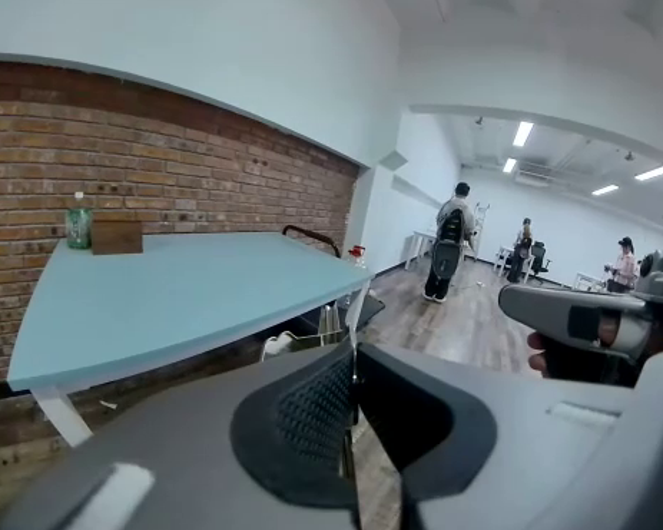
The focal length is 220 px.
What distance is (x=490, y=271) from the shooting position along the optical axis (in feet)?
15.749

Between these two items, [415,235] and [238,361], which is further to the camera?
[415,235]

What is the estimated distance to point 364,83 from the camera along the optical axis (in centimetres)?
136.4

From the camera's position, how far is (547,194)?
402.9cm

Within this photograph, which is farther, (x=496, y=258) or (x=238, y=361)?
(x=496, y=258)

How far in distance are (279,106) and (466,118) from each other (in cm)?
395.2

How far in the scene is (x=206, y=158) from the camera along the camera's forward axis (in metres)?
0.932

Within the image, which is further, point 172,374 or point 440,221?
point 440,221

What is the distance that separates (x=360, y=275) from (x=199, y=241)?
2.531 feet

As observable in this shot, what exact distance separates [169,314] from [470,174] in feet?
22.902

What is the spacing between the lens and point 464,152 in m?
4.766

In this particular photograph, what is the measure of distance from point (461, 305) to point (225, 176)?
298.6 cm

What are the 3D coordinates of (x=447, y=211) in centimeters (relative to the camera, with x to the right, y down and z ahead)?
(134.9, -60.7, 223.9)

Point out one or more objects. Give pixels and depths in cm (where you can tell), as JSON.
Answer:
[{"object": "person", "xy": [450, 245], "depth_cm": 228.8}, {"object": "light blue table", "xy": [153, 300]}]

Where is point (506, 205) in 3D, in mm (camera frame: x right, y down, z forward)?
(4883, -1559, 4767)

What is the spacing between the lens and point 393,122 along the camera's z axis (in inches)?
64.89

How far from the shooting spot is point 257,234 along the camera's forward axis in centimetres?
129.4

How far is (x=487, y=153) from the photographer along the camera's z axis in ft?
14.446
